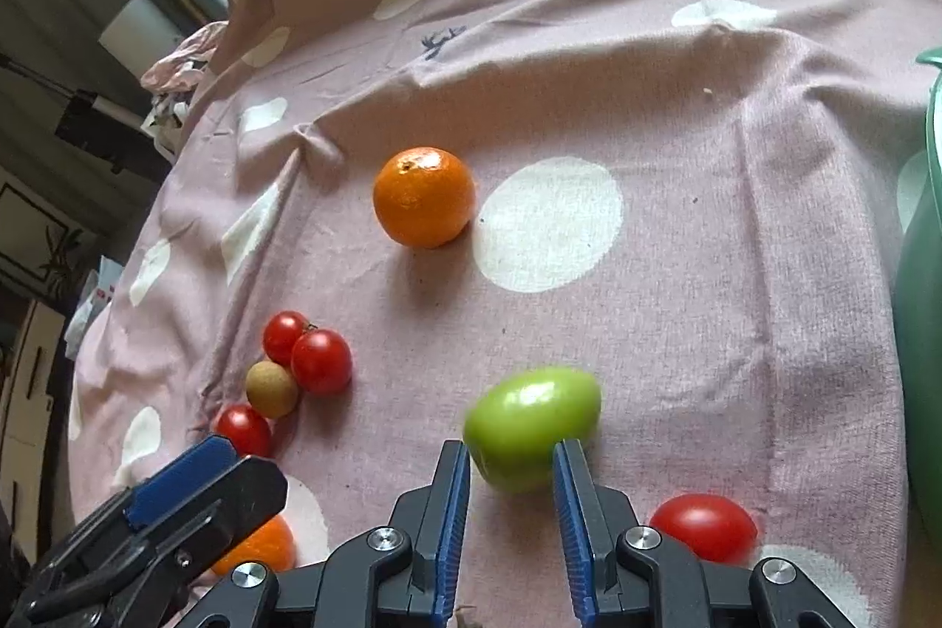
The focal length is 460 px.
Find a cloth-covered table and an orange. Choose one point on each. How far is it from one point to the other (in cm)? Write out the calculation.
Cloth-covered table: at (697, 89), depth ~ 17.3 cm
Orange: at (424, 197), depth ~ 18.1 cm
Gap in the image plane ~ 13.3 cm
Depth gap = 18.1 - 17.3 = 0.8 cm
Total distance = sqrt(gap in the image plane**2 + depth gap**2) = sqrt(13.3**2 + 0.8**2) = 13.3 cm
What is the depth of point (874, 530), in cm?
8.0
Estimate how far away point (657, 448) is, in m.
0.14
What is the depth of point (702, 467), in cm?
12.9
